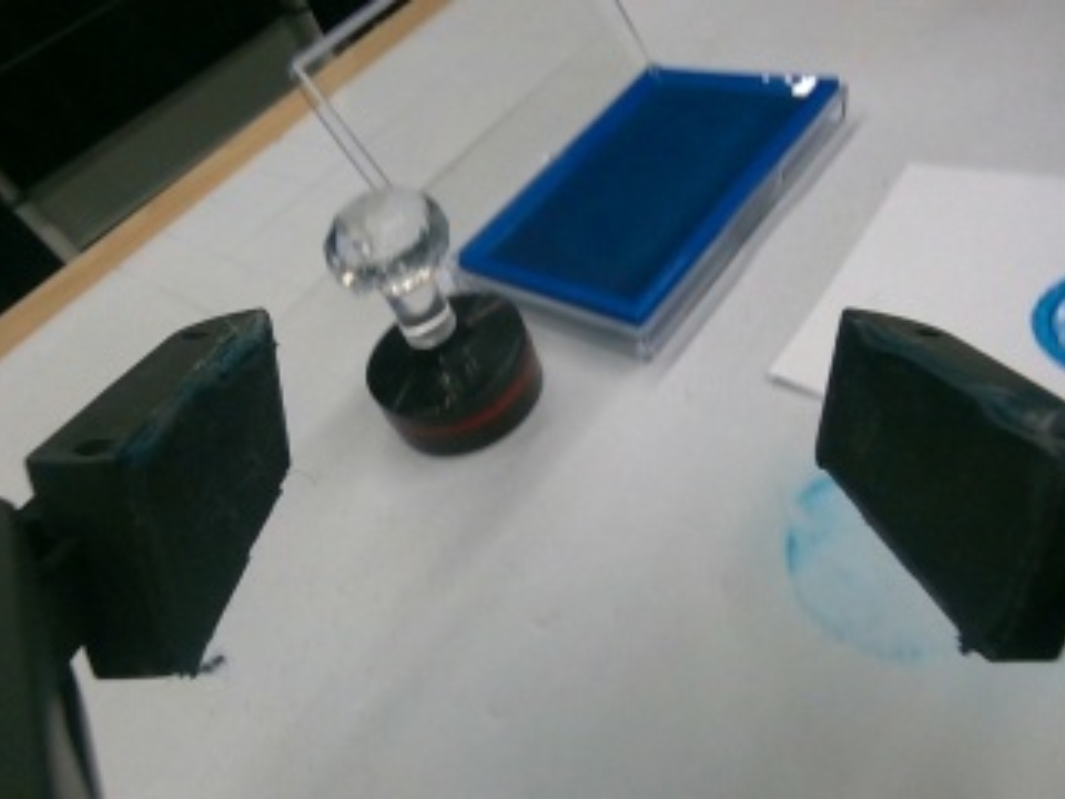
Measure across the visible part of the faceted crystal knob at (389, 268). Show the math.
True size ≈ 2.8 cm
Endpoints: (335, 273), (441, 265)
Apparent size = √((441 - 335)² + (273 - 265)²) = 106 px
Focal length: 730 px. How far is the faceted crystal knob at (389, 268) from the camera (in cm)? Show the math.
Distance from the camera = focal length · true size / apparent size = 730 · 2.8 / 106 = 19.3 cm
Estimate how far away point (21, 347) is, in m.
0.361
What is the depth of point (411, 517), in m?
0.214
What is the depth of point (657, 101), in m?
0.295
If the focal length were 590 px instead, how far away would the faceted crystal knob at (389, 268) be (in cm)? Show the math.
Distance from the camera = focal length · true size / apparent size = 590 · 2.8 / 106 = 15.6 cm
